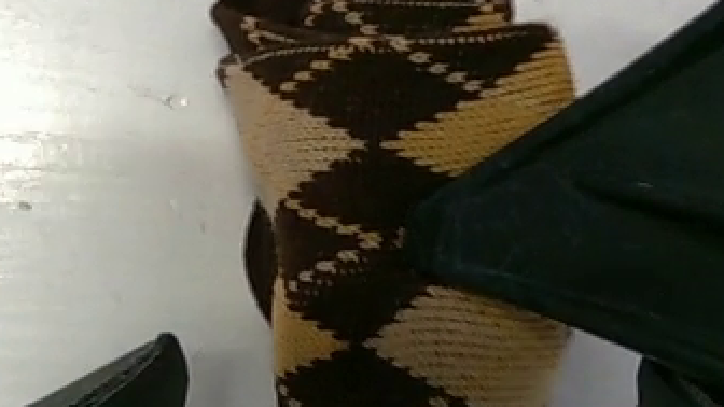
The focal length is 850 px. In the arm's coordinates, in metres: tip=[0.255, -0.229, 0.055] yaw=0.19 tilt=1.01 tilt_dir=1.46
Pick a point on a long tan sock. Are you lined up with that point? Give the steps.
Long tan sock: at (382, 76)
Going straight down, the gripper lands at: (392, 363)
Error right in the picture ≈ -0.004 m
Error up in the picture ≈ 0.053 m
Picture right, in the arm's axes = (cos(yaw), sin(yaw)) = (cos(0.19), sin(0.19)) = (0.982, 0.189)
Picture up, in the arm's axes = (-sin(yaw), cos(yaw)) = (-0.189, 0.982)
Move = error right * picture right + error up * picture up = -0.004 * (0.982, 0.189) + 0.053 * (-0.189, 0.982) = (-0.014, 0.051) m
Target = tip + move = (0.255, -0.229) + (-0.014, 0.051) = (0.241, -0.178) m
Distance to move = sqrt((-0.014)^2 + 0.051^2) = 0.053 m
Lined up (within 0.02 m)? 0.053 >= 0.02, so no
